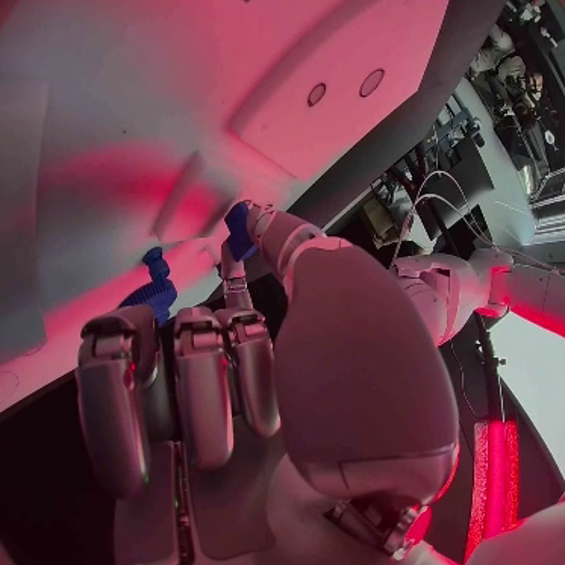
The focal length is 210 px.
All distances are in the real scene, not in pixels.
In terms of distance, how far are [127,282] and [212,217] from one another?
73 mm

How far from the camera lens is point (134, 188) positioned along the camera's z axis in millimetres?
72

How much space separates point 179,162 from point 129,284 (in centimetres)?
9.0

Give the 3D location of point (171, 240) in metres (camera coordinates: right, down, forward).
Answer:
(-0.067, -0.021, 0.114)

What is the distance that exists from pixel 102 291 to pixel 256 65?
13.7 cm

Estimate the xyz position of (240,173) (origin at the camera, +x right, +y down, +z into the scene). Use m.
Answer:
(-0.025, -0.052, 0.113)

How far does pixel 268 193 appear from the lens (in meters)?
0.157

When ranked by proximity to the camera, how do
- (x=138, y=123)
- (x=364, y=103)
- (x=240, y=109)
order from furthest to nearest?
(x=364, y=103)
(x=240, y=109)
(x=138, y=123)

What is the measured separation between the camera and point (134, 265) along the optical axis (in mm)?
115

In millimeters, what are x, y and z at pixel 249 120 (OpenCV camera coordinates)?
(-15, -59, 82)

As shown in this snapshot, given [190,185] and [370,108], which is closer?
[190,185]

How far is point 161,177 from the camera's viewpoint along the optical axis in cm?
8.0

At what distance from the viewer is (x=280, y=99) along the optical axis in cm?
8.0

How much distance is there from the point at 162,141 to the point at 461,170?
1476mm

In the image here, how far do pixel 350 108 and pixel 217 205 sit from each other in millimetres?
105

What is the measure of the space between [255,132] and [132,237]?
7.9 centimetres

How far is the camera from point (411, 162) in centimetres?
59.8

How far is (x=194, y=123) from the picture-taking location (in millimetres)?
69

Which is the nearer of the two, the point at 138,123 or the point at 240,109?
the point at 138,123

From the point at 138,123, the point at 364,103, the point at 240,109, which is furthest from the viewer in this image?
the point at 364,103

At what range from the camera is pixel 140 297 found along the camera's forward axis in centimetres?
13.9

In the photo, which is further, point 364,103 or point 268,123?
point 364,103

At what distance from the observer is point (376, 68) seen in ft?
0.299
